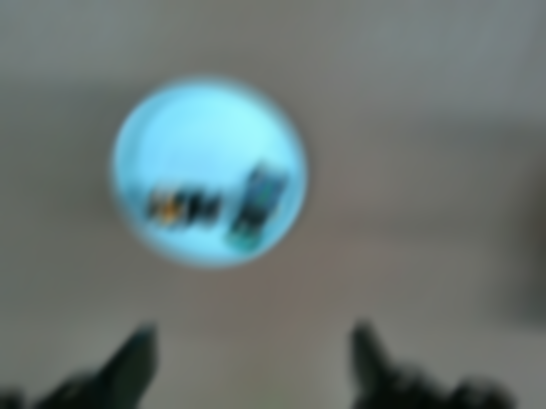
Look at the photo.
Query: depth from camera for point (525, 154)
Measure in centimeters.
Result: 33 cm.
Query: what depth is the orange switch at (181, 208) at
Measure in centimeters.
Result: 31 cm.
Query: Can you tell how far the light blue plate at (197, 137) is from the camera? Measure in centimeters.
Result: 32 cm.
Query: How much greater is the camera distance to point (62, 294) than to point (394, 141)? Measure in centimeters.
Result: 8 cm.
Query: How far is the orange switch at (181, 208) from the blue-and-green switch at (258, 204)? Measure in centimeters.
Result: 7 cm.
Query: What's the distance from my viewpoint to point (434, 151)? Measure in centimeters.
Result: 33 cm.
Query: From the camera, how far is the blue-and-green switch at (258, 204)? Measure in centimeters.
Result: 32 cm.
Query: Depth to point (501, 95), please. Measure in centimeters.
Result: 31 cm.
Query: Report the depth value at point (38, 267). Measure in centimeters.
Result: 39 cm.
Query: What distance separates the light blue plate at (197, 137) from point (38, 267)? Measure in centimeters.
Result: 25 cm.
